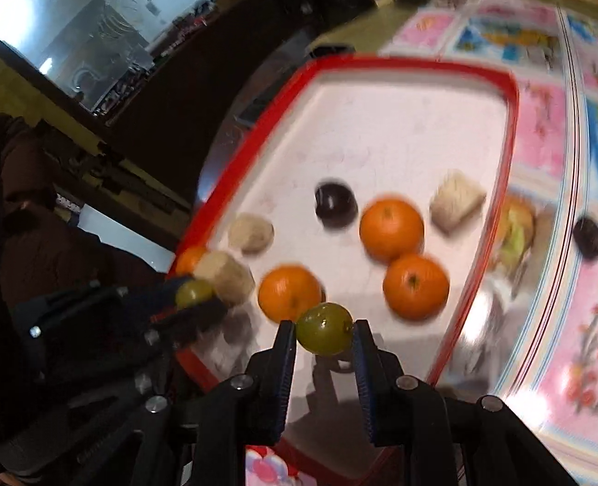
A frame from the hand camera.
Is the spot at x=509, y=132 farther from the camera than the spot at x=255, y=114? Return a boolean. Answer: false
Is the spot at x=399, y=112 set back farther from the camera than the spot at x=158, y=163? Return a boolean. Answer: false
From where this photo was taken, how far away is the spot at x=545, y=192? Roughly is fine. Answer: 128 mm
